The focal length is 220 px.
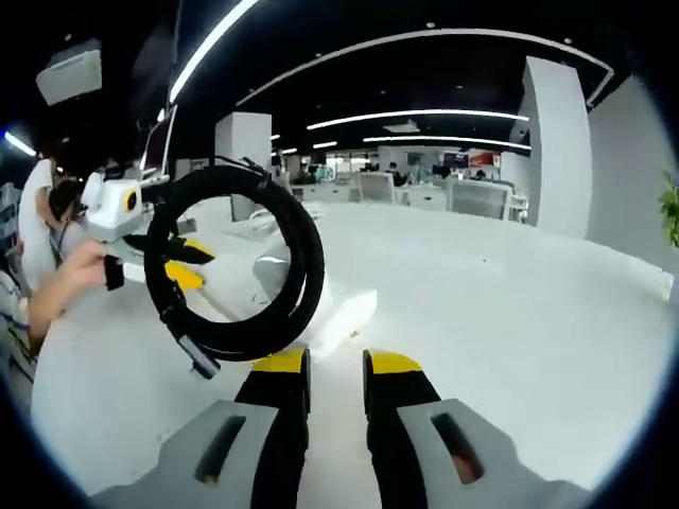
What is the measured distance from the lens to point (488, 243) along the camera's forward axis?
1.357 feet

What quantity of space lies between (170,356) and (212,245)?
0.348 m

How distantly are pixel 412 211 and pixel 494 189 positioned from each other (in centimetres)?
78.9

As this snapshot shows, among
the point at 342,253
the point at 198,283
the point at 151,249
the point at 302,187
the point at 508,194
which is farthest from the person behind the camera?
the point at 302,187

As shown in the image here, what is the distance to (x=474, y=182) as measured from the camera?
45.87 inches

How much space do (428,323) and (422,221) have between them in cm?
49.1

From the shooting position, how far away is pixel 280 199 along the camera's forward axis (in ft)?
0.344

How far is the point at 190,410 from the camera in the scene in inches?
3.71

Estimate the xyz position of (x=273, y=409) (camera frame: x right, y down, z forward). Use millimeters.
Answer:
(-23, 54, 63)

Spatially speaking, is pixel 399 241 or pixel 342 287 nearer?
pixel 342 287

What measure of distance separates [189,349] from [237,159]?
4.682 meters

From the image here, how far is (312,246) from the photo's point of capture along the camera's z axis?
10.9cm

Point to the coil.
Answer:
(240, 266)

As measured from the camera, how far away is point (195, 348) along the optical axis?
3.22 inches

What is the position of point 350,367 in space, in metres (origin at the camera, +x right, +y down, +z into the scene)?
(0.008, 0.081, 0.149)

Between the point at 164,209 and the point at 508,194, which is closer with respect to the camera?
the point at 164,209

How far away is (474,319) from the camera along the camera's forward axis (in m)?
0.188

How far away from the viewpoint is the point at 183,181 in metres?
0.087
